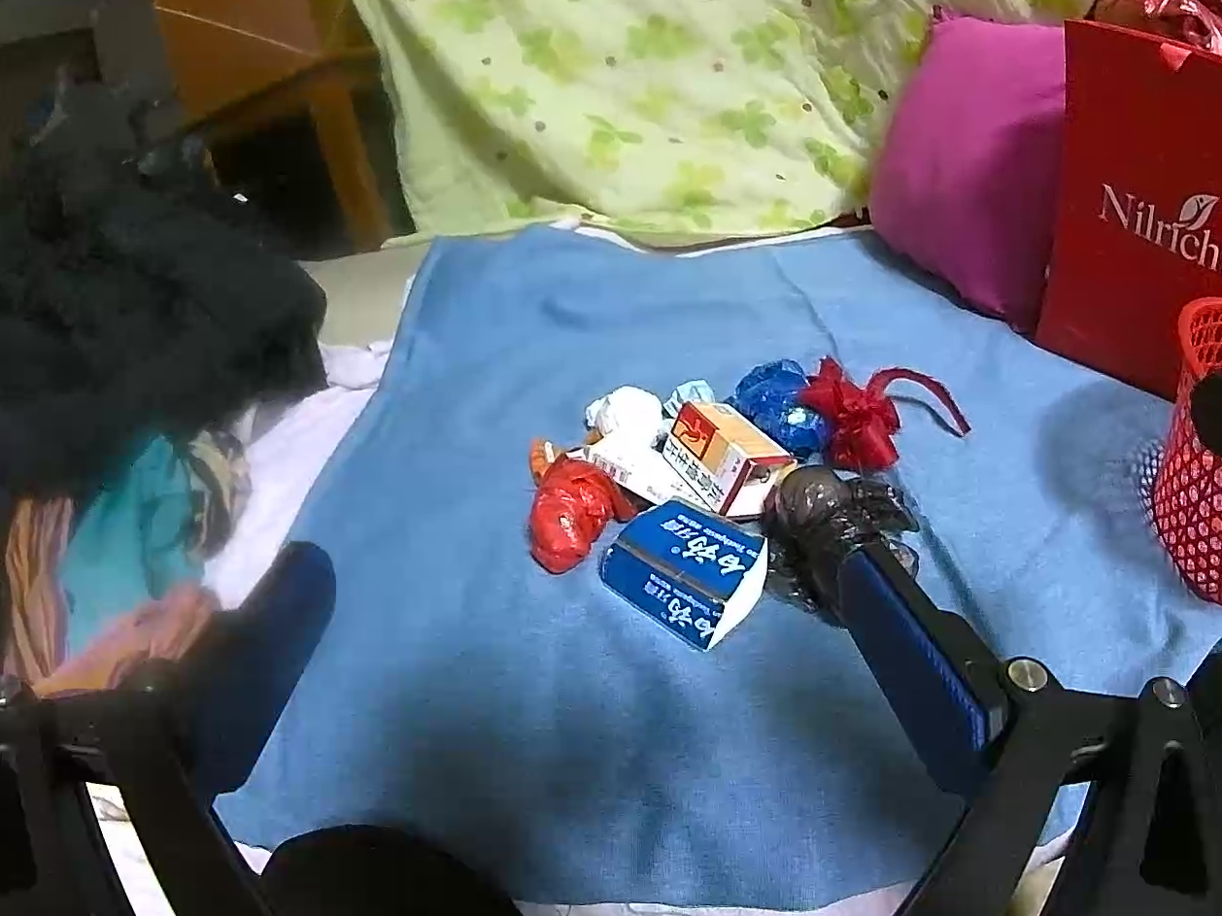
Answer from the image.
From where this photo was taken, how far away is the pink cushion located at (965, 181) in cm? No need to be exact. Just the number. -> 52
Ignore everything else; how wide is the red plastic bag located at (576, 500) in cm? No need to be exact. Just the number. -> 7
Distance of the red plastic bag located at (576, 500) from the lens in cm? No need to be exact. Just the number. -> 40
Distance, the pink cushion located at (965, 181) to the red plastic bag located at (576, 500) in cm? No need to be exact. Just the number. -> 53
